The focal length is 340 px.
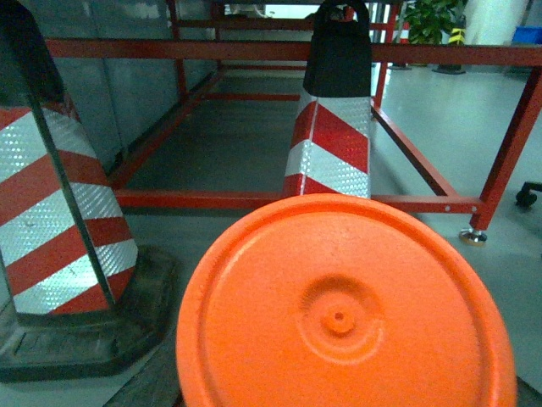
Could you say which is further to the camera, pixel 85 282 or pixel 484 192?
pixel 484 192

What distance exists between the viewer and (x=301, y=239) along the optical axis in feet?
0.220

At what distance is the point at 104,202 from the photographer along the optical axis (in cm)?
68.5

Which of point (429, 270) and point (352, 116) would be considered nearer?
point (429, 270)

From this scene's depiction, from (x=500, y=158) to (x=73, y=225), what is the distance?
1059 mm

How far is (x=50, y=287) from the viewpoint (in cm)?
64.2

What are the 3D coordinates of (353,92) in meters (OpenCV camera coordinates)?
(0.131, -0.202, 0.581)

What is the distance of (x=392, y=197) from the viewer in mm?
1037

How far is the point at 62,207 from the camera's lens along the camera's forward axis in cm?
58.6

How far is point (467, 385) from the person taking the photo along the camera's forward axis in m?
0.061

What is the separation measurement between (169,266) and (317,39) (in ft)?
2.055

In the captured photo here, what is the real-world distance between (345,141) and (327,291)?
57.3cm

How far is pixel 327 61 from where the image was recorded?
558mm

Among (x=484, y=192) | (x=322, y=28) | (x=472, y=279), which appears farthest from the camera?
(x=484, y=192)

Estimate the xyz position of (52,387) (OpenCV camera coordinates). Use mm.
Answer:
(-430, 339, 651)

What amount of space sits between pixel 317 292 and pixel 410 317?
18 mm

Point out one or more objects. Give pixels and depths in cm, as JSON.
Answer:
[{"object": "orange round disc", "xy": [339, 315], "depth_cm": 6.8}]

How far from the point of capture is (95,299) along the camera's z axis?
668 mm
